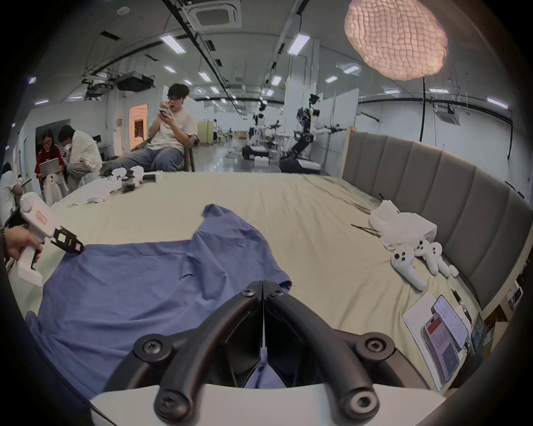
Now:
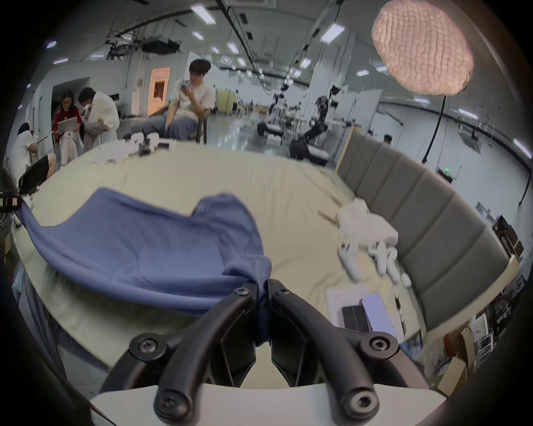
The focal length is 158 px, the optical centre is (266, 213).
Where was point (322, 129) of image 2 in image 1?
[308, 141]
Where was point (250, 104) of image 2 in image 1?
[229, 131]
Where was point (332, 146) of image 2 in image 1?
[319, 156]
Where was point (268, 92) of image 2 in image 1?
[244, 117]
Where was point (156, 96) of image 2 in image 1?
[137, 135]
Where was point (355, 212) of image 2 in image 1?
[388, 215]
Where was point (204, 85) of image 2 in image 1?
[184, 111]
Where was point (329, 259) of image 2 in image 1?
[389, 276]
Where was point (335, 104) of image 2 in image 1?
[316, 112]
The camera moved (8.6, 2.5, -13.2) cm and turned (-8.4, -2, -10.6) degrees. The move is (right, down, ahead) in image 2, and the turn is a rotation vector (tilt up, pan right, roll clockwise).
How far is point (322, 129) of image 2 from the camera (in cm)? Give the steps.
Same point in image 1: (308, 141)
Lens distortion: too large to triangulate
Depth ≈ 231.1 cm
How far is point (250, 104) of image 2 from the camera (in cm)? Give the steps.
Same point in image 1: (229, 131)
Lens distortion: too large to triangulate
Depth ≈ 602.8 cm
